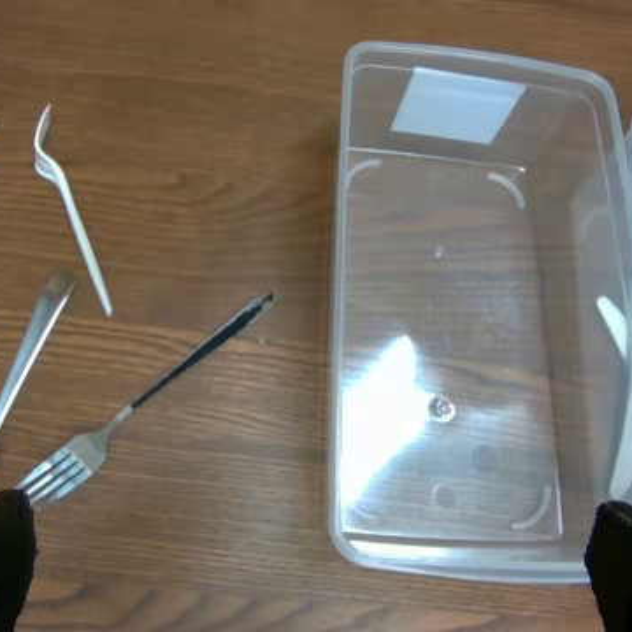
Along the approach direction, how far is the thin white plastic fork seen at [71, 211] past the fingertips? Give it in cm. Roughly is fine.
About 33 centimeters.

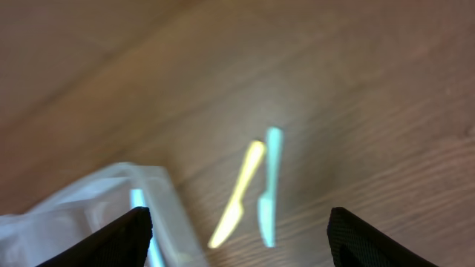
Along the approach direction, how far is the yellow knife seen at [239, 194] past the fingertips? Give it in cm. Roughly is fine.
About 22 centimeters.

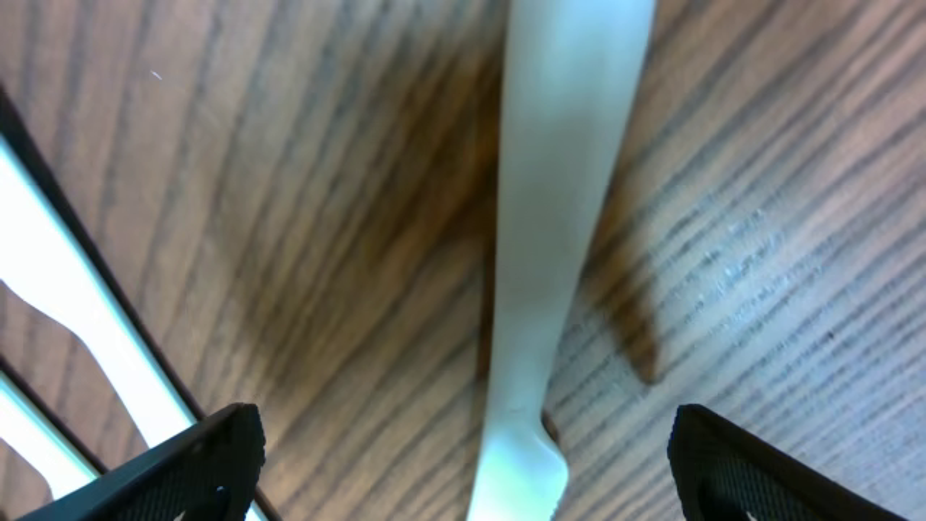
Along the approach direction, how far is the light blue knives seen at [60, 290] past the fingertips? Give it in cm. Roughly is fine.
About 2 centimeters.

